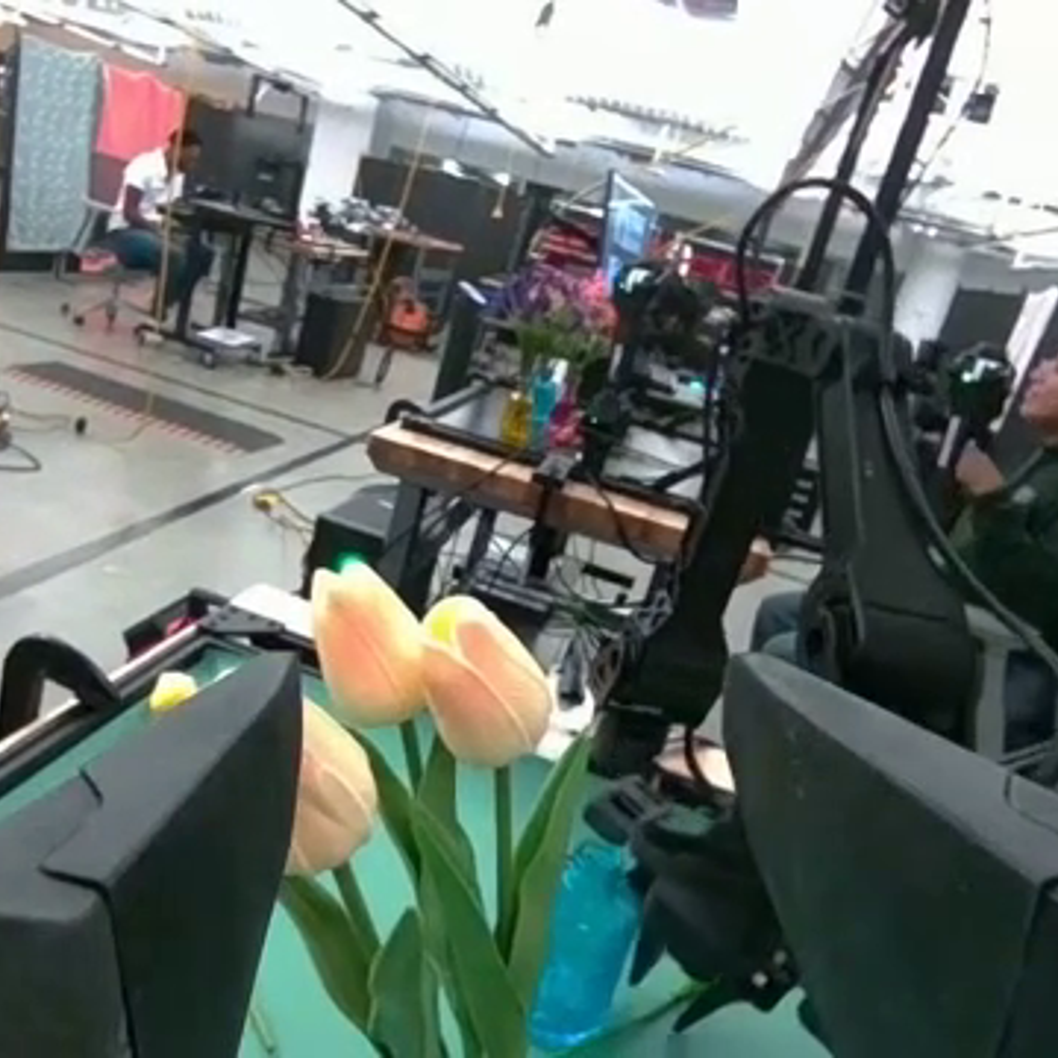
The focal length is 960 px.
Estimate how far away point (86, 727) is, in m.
0.682
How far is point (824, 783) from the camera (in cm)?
8.4
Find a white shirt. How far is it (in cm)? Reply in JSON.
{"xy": [148, 174], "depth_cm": 553.7}
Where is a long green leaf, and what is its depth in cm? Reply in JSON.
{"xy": [545, 833], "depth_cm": 27.8}
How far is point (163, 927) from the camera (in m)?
0.065
